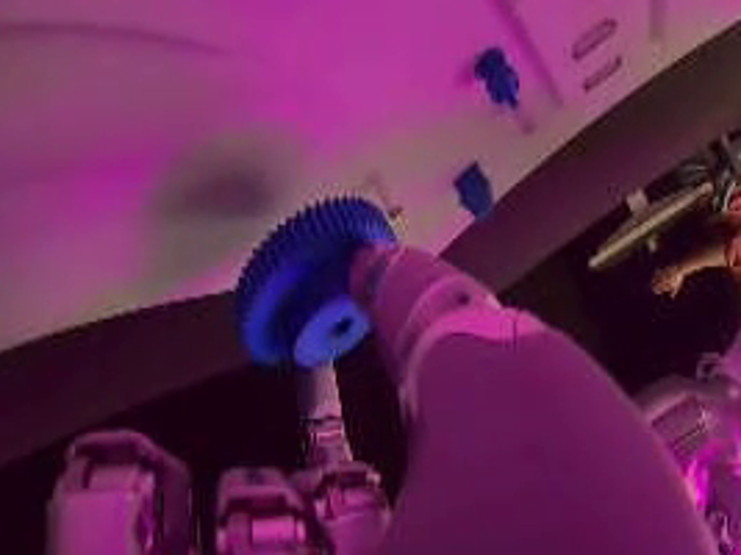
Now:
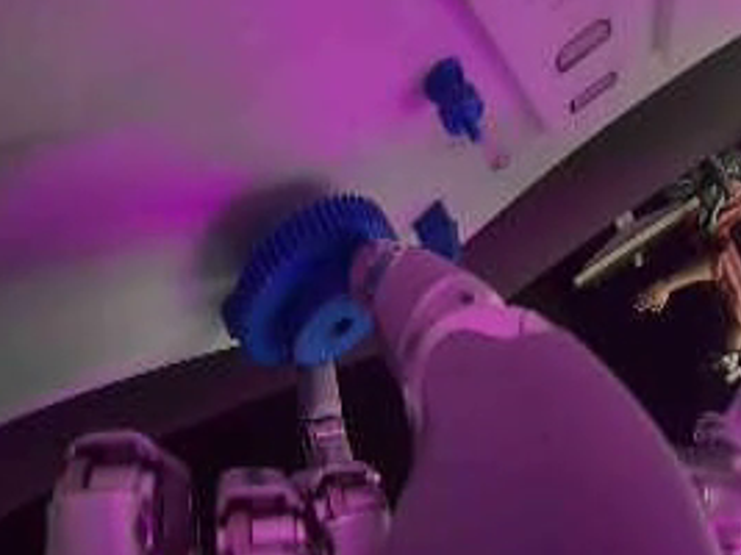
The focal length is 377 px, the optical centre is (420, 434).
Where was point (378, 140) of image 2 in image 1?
[439, 105]
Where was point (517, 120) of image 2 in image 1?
[543, 96]
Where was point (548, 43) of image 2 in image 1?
[567, 37]
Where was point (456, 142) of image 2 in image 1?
[498, 110]
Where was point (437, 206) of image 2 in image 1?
[474, 166]
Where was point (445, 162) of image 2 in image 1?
[485, 128]
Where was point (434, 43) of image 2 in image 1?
[487, 35]
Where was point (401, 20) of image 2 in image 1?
[467, 19]
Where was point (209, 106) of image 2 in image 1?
[336, 64]
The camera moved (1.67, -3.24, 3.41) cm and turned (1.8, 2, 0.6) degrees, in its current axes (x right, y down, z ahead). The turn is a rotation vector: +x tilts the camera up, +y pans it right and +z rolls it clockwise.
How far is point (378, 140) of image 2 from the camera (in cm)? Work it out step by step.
In image 1: (439, 105)
Lens distortion: too large to triangulate
Estimated depth ≈ 11.4 cm
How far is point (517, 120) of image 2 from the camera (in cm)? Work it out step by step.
In image 1: (543, 96)
Lens distortion: too large to triangulate
Estimated depth ≈ 14.3 cm
